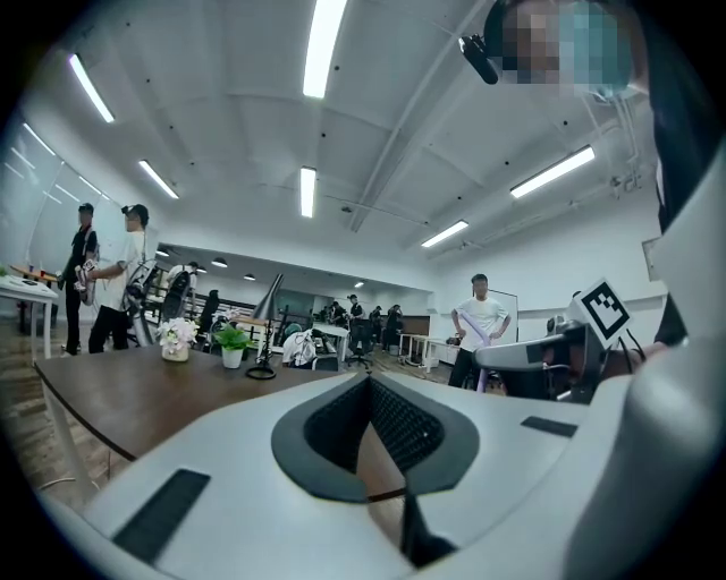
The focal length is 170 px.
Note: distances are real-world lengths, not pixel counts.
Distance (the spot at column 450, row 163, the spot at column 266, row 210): 13.4 feet
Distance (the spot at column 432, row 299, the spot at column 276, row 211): 16.3 feet
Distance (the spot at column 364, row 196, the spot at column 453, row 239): 8.1 feet
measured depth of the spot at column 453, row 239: 12.9 feet
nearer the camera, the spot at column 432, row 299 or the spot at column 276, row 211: The spot at column 276, row 211
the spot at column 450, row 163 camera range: 6.9 feet
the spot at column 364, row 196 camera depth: 9.8 feet
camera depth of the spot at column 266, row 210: 12.1 feet
